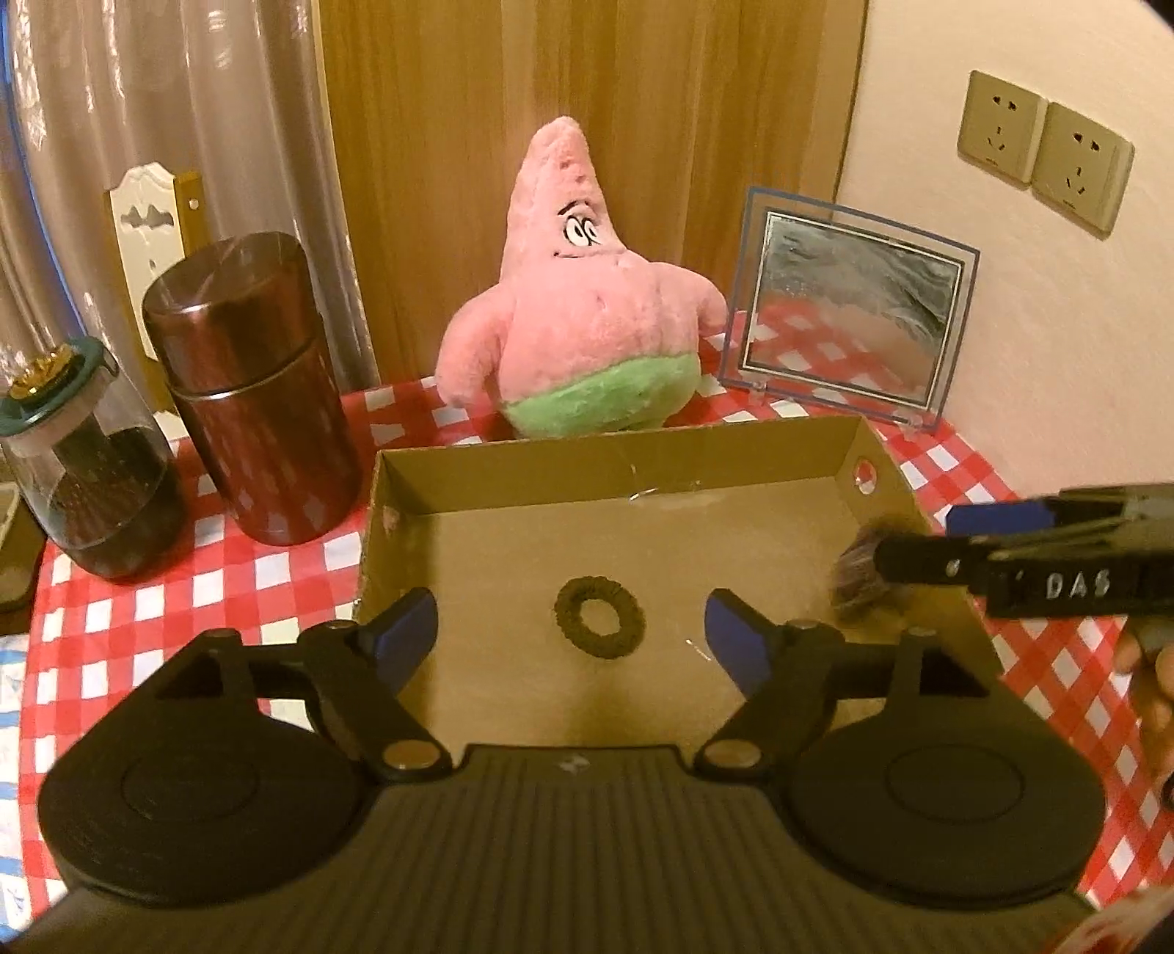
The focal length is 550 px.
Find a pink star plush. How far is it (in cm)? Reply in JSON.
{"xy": [585, 336], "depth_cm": 33.8}
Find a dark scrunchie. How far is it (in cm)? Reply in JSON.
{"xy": [585, 588], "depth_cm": 32.2}
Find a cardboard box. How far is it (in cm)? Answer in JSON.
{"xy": [756, 508], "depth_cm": 37.5}
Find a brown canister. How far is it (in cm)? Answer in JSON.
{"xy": [234, 323], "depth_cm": 24.6}
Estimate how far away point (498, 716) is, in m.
0.272
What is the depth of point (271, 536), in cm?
34.2
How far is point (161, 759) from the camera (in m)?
0.048
